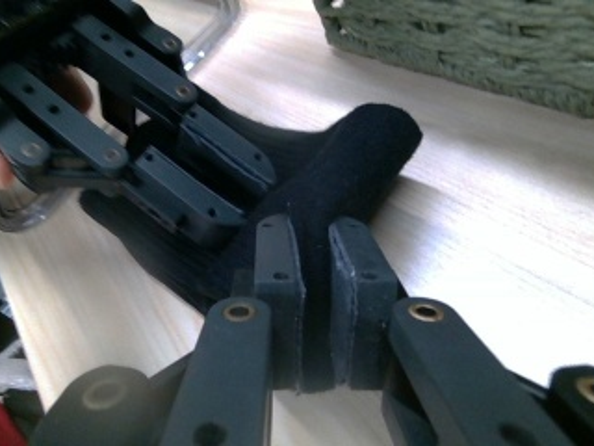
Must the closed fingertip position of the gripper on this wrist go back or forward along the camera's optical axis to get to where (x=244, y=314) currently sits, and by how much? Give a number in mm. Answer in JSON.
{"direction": "back", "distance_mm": 49}

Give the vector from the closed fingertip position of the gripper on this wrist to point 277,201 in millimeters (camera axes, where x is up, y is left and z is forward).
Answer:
(12, 7, 4)

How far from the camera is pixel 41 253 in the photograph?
0.205 metres

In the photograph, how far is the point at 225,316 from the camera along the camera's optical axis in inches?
2.44

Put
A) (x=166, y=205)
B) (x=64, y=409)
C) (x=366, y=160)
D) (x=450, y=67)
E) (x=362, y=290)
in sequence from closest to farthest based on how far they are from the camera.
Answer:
(x=64, y=409) < (x=362, y=290) < (x=366, y=160) < (x=166, y=205) < (x=450, y=67)

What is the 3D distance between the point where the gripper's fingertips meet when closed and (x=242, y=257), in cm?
1.8

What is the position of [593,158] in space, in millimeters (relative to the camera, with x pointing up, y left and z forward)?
(19, -87, 123)

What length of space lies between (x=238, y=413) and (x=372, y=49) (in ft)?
0.542

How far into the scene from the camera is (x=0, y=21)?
0.121 metres

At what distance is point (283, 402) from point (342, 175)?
7.1 cm

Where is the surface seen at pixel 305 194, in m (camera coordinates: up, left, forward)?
(0.007, -0.002, 0.104)

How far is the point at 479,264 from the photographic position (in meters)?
0.121

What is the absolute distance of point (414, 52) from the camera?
0.159 metres

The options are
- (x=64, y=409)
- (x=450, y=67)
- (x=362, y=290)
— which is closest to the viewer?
(x=64, y=409)

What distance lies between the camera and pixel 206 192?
13.1 cm

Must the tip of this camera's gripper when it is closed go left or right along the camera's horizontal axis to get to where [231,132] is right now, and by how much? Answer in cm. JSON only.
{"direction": "left", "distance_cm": 2.6}

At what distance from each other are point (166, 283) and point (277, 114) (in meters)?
0.092

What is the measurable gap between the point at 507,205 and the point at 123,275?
152mm

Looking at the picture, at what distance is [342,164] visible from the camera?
0.102m

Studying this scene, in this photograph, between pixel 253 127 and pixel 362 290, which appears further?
pixel 253 127

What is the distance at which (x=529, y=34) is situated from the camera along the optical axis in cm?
12.1

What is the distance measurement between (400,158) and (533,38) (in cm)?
5.8

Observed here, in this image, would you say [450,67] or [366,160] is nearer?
[366,160]

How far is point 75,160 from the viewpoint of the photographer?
0.394 ft

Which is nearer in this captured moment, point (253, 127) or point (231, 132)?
point (231, 132)

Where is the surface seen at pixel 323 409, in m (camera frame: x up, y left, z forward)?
(-0.054, -0.008, 0.117)

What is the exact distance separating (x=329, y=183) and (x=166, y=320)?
0.092 meters
